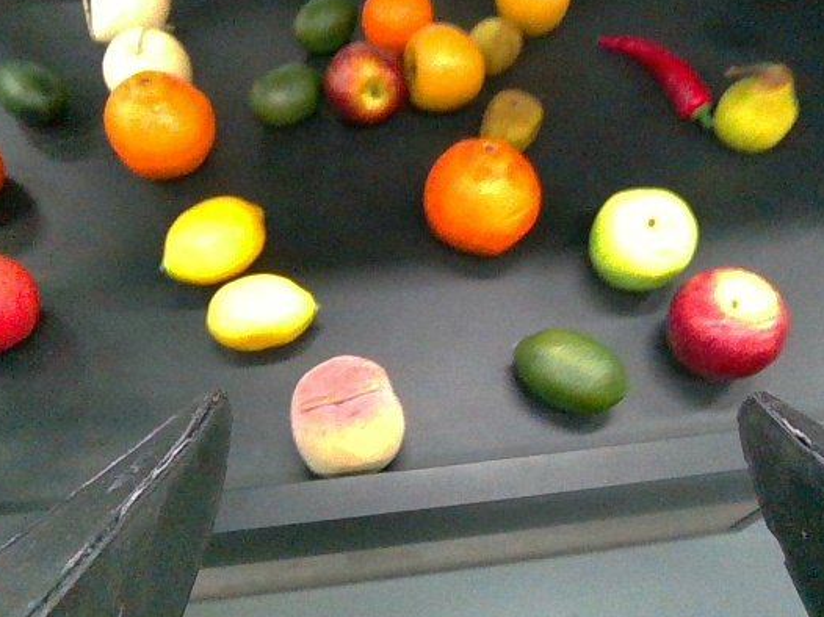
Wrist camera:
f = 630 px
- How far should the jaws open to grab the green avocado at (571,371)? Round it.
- 6 centimeters
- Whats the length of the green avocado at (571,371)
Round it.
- 8 centimeters
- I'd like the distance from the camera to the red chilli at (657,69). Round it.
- 64 centimeters
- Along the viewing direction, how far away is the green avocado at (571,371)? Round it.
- 41 centimeters
